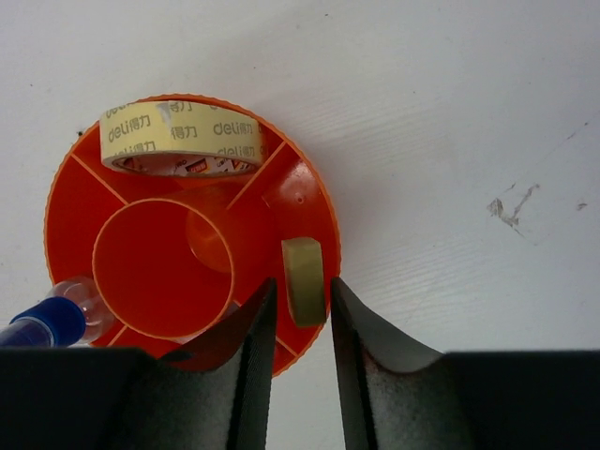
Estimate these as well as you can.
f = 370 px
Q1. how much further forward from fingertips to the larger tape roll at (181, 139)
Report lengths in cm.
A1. Roughly 2.7 cm

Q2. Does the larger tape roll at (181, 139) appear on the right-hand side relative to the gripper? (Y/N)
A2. N

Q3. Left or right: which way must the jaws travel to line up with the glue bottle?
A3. Left

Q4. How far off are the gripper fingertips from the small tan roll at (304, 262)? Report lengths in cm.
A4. Roughly 1.0 cm

